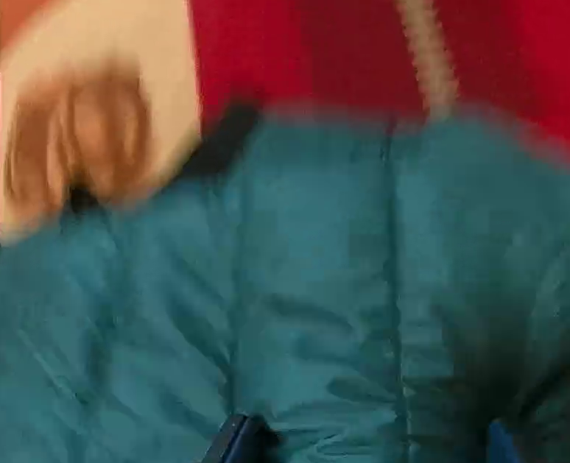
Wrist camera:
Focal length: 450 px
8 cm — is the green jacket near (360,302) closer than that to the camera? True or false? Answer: False
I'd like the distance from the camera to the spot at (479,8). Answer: 19.9 cm
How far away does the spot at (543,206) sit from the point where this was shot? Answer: 13.5 cm
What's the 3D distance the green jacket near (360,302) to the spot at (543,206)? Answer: 7.2 cm
